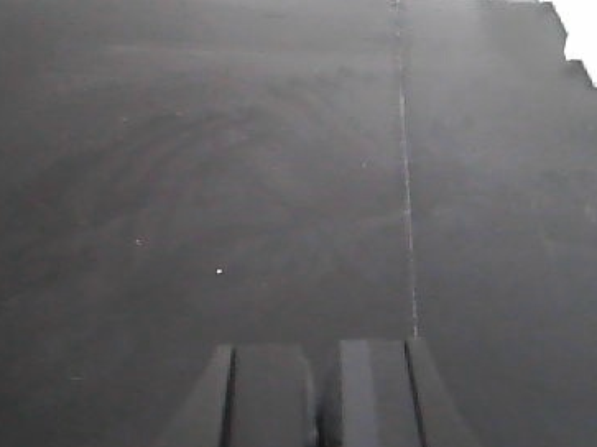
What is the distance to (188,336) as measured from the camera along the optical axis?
0.355 meters

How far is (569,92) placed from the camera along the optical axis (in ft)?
1.864

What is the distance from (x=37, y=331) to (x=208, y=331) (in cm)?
7.3

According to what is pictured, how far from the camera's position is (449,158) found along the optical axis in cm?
48.8

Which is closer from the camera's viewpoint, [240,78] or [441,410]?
[441,410]

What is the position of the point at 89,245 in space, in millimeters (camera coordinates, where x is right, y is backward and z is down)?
(-104, -408, 11)

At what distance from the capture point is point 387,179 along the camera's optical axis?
466 mm

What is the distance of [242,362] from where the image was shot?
4.14 inches

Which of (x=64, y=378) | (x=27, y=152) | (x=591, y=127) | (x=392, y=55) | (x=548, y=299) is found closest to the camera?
(x=64, y=378)

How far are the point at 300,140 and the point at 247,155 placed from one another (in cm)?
3.7

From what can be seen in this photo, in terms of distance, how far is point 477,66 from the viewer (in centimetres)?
60.6

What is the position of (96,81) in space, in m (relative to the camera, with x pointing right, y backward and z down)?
(-0.142, -0.569, -0.100)

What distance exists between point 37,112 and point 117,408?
27.2 centimetres

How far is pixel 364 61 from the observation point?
1.993ft

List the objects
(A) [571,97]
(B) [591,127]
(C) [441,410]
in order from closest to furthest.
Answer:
(C) [441,410]
(B) [591,127]
(A) [571,97]

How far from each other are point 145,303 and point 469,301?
0.149 meters

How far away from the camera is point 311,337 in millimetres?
355

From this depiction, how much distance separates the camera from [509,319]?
36.6cm

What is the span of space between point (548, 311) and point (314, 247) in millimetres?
117

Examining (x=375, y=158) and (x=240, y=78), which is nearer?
(x=375, y=158)

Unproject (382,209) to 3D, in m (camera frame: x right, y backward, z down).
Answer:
(0.046, -0.439, -0.008)

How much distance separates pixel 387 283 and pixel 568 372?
91 millimetres

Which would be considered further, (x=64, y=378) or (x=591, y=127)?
(x=591, y=127)
